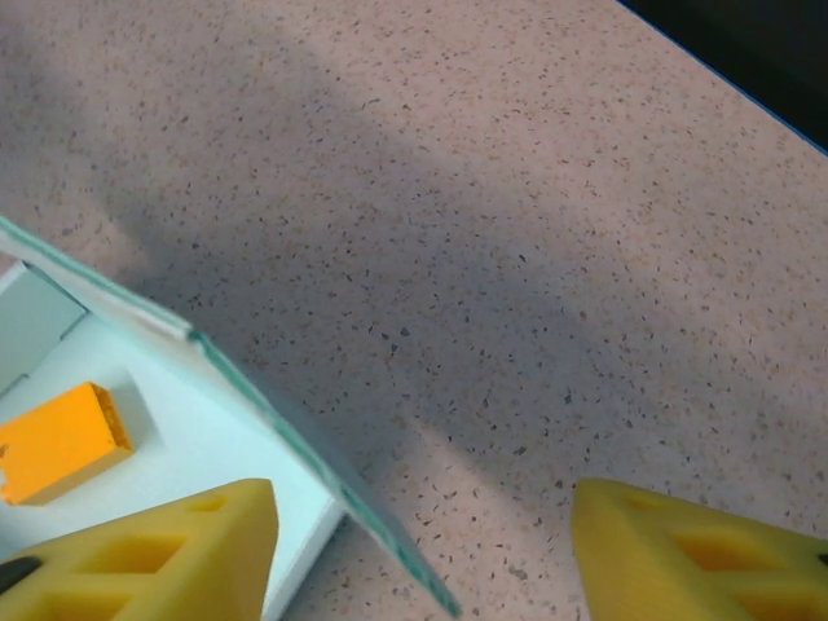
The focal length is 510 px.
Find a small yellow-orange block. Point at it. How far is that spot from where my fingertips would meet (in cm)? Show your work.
Where the fingertips would meet: pixel (423, 503), depth ≈ 9.3 cm
Small yellow-orange block: pixel (70, 439), depth ≈ 19.0 cm
Ahead = object depth - fingertip depth = 19.0 - 9.3 = 9.7 cm
Right of the fingertips ≈ -13.2 cm
Down from the fingertips ≈ 1.2 cm
Distance = sqrt(ahead^2 + right^2 + down^2) = sqrt(9.7^2 + (-13.2)^2 + 1.2^2) = 16.4 cm
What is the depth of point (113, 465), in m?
0.20
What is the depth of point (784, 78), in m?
0.30
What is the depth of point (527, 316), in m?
0.24
